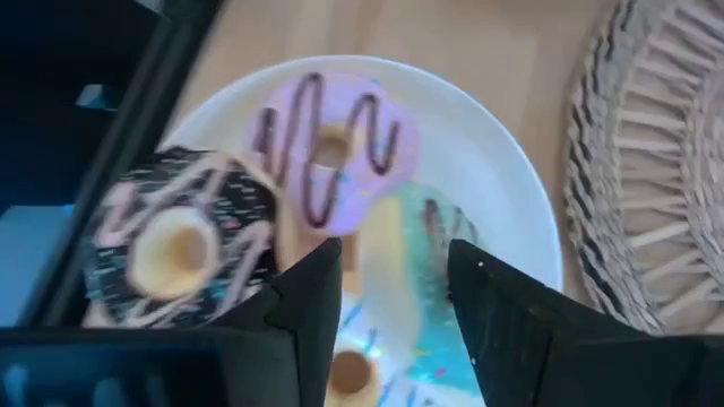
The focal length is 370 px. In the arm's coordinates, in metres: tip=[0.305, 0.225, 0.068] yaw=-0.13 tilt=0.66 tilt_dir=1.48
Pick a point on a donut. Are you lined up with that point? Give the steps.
Donut: at (333, 137)
Going straight down, the gripper lands at: (383, 286)
Error right in the image ≈ -0.023 m
Error up in the image ≈ 0.063 m
Image right, in the arm's axes = (cos(yaw), sin(yaw)) = (cos(-0.13), sin(-0.13)) = (0.992, -0.130)
Image up, in the arm's axes = (-sin(yaw), cos(yaw)) = (0.130, 0.992)
Move = error right × image right + error up × image up = -0.023 × (0.992, -0.130) + 0.063 × (0.130, 0.992) = (-0.015, 0.065) m
Target = tip + move = (0.305, 0.225) + (-0.015, 0.065) = (0.290, 0.290) m
Length of the move = √((-0.015)² + 0.065²) = 0.067 m
Lined up (within 0.02 m)? 0.067 ≥ 0.02, so no
